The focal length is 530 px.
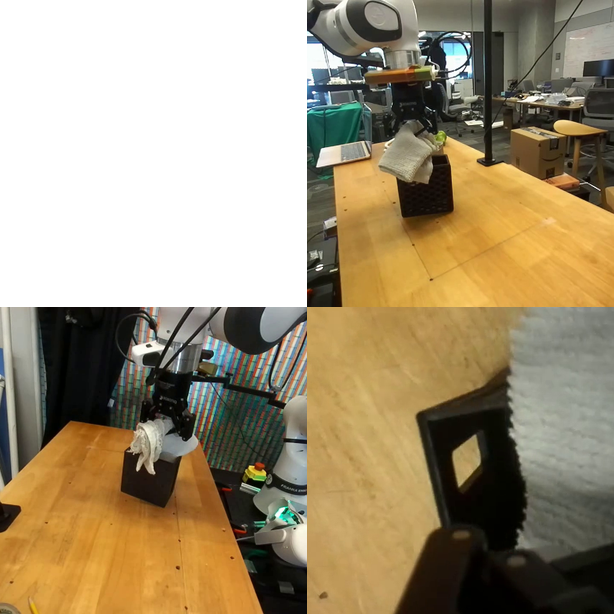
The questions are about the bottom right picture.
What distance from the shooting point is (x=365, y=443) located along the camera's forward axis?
367mm

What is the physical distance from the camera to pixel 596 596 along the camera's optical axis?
9.3 cm

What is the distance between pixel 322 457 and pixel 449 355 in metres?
0.111

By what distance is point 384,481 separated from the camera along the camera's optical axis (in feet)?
1.213

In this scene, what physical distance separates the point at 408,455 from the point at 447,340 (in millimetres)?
80

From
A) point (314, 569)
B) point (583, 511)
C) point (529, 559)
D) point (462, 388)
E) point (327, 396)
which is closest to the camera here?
point (529, 559)

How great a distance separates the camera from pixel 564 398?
138 millimetres

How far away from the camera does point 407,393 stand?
1.156ft

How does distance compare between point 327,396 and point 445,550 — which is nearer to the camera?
point 445,550

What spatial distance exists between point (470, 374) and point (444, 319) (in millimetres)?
37

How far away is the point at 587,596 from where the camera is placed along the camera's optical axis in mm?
93

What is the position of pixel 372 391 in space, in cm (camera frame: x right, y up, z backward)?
(-5.4, 4.5, -35.7)

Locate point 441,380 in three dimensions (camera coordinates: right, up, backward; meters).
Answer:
(-0.011, 0.051, -0.345)

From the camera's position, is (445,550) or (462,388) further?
(462,388)

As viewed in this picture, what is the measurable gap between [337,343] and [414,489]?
0.343ft

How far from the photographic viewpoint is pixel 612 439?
0.435ft

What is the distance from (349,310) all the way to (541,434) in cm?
24.2

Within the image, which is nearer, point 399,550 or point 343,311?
point 343,311

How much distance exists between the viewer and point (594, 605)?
0.297ft

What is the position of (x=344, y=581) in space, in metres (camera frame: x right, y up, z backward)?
(-0.077, -0.084, -0.393)

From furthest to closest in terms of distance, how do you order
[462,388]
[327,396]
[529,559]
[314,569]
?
[314,569]
[327,396]
[462,388]
[529,559]

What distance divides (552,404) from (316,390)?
0.256 m

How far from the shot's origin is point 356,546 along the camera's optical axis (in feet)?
1.265
